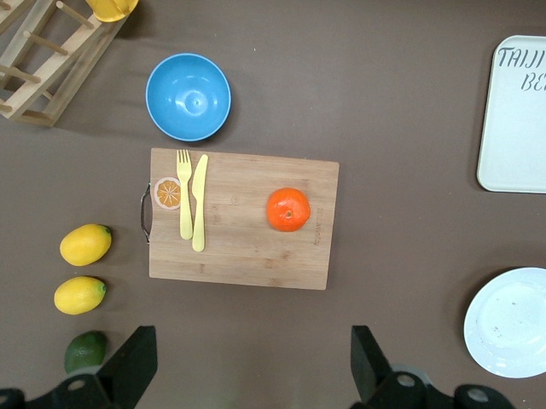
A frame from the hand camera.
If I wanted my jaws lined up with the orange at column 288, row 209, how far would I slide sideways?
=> 3.1 cm to the right
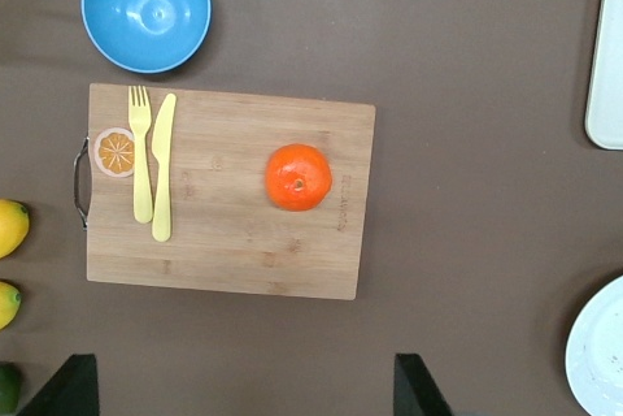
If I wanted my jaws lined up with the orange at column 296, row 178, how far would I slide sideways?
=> 2.8 cm to the right
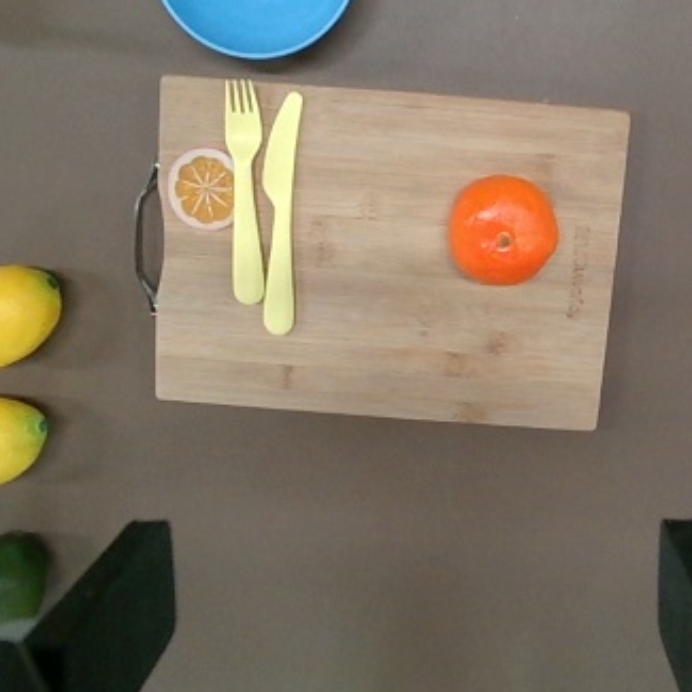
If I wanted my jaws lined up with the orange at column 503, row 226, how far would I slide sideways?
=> 3.1 cm to the right
